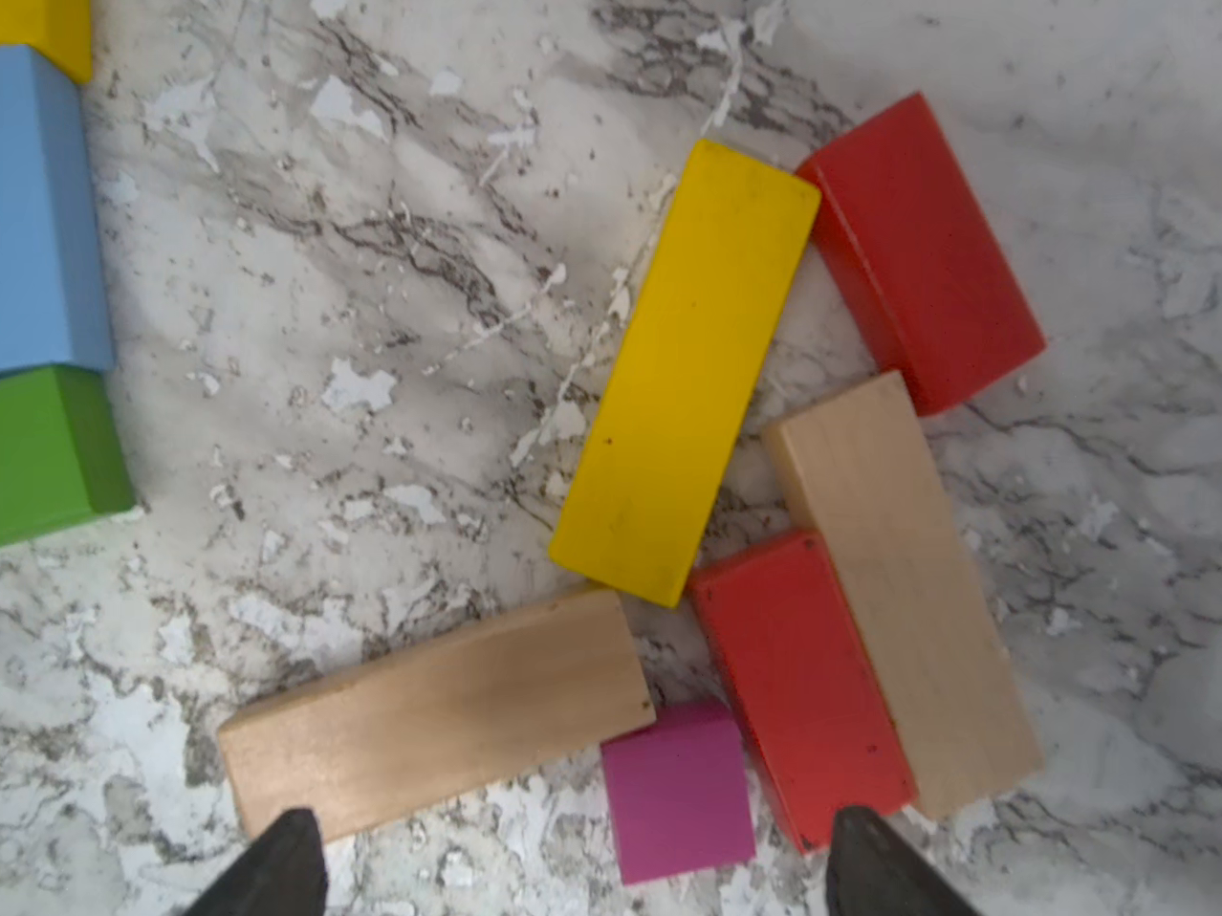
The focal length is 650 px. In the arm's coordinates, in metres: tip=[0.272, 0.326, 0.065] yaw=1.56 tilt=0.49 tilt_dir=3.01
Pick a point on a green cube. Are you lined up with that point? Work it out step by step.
Green cube: at (21, 444)
Going straight down, the gripper lands at: (548, 744)
Gap right in the image ≈ -0.109 m
Gap up in the image ≈ 0.058 m
Image right, in the arm's axes = (cos(yaw), sin(yaw)) = (cos(1.56), sin(1.56)) = (0.011, 1.000)
Image up, in the arm's axes = (-sin(yaw), cos(yaw)) = (-1.000, 0.011)
Move = gap right × image right + gap up × image up = -0.109 × (0.011, 1.000) + 0.058 × (-1.000, 0.011) = (-0.059, -0.108) m
New position = tip + move = (0.272, 0.326) + (-0.059, -0.108) = (0.213, 0.218) m
Length of the move = √((-0.059)² + (-0.108)²) = 0.123 m
Lined up (within 0.02 m)? 0.123 ≥ 0.02, so no
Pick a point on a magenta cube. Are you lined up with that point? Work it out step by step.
Magenta cube: at (678, 762)
Going straight down, the gripper lands at: (548, 744)
Gap right in the image ≈ 0.028 m
Gap up in the image ≈ -0.004 m
Image right, in the arm's axes = (cos(yaw), sin(yaw)) = (cos(1.56), sin(1.56)) = (0.011, 1.000)
Image up, in the arm's axes = (-sin(yaw), cos(yaw)) = (-1.000, 0.011)
Move = gap right × image right + gap up × image up = 0.028 × (0.011, 1.000) + (-0.004) × (-1.000, 0.011) = (0.004, 0.028) m
New position = tip + move = (0.272, 0.326) + (0.004, 0.028) = (0.276, 0.354) m
Length of the move = √(0.004² + 0.028²) = 0.028 m
Lined up (within 0.02 m)? 0.028 ≥ 0.02, so no
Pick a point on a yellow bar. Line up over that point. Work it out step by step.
Yellow bar: at (741, 216)
Going straight down, the gripper lands at: (548, 744)
Gap right in the image ≈ 0.040 m
Gap up in the image ≈ 0.105 m
Image right, in the arm's axes = (cos(yaw), sin(yaw)) = (cos(1.56), sin(1.56)) = (0.011, 1.000)
Image up, in the arm's axes = (-sin(yaw), cos(yaw)) = (-1.000, 0.011)
Move = gap right × image right + gap up × image up = 0.040 × (0.011, 1.000) + 0.105 × (-1.000, 0.011) = (-0.105, 0.041) m
New position = tip + move = (0.272, 0.326) + (-0.105, 0.041) = (0.167, 0.367) m
Length of the move = √((-0.105)² + 0.041²) = 0.113 m
Lined up before the move (within 0.02 m)? 0.113 ≥ 0.02, so no
